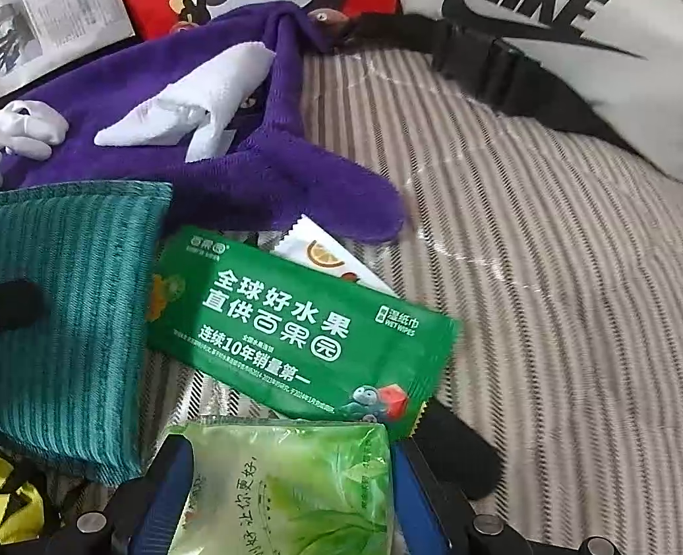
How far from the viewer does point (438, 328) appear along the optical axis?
13.3 cm

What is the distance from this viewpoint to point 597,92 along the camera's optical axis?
0.201m

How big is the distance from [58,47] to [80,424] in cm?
35.6

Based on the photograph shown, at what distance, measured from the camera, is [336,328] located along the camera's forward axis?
13.9 centimetres

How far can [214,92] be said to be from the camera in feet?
0.574

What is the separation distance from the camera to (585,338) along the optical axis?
0.470 ft

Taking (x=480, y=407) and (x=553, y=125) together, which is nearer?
(x=480, y=407)

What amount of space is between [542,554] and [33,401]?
0.566 ft

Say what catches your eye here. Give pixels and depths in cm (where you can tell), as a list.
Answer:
- green ribbed cloth [63,314]: 12.3 cm
- newspaper [4,3]
- white Nike bag [611,24]
- pale green tissue pack [288,525]: 9.2 cm

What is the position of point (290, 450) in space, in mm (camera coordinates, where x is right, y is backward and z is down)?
(-13, -102, 47)

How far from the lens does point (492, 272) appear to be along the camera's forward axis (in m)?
0.164

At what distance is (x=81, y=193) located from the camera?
0.431 ft

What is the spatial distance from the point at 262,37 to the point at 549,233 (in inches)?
9.95

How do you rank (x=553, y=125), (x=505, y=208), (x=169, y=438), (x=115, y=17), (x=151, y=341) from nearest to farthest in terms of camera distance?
1. (x=169, y=438)
2. (x=151, y=341)
3. (x=505, y=208)
4. (x=553, y=125)
5. (x=115, y=17)

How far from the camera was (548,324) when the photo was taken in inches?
5.80

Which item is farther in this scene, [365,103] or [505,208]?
[365,103]

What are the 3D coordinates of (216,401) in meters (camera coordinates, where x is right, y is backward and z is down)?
(-0.046, -0.139, 0.045)

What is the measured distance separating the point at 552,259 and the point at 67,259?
198mm
